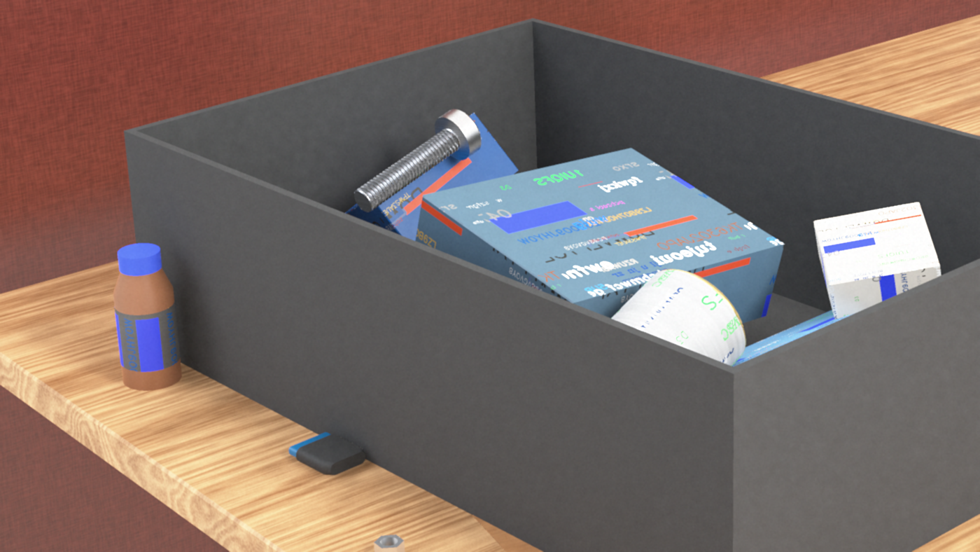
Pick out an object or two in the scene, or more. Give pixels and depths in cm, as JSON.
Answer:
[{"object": "bottle", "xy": [145, 320], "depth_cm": 153.0}, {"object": "box", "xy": [602, 232], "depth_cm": 141.9}]

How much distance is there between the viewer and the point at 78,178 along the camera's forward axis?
1.858 m

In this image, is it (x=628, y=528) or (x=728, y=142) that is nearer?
(x=628, y=528)

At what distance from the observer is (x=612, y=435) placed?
1229 millimetres

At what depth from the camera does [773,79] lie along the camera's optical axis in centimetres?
218.6

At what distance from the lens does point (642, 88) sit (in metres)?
1.714

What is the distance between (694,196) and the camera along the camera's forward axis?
149.0cm

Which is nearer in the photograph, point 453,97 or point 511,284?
point 511,284

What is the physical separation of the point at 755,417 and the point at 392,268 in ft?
0.955

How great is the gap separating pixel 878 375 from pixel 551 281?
0.226 m

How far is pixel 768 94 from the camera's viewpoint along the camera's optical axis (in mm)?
1610

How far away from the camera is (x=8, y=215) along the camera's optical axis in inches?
71.93

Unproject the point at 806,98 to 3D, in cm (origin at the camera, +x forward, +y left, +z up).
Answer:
(158.2, -23.2, 13.0)

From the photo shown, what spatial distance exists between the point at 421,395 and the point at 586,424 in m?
0.157

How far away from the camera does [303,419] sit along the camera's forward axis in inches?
58.39

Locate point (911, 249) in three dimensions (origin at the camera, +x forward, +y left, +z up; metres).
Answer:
(1.394, -0.272, 0.017)

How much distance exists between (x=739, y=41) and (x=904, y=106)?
266 millimetres

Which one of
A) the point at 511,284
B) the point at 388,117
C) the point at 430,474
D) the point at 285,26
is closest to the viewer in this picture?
the point at 511,284
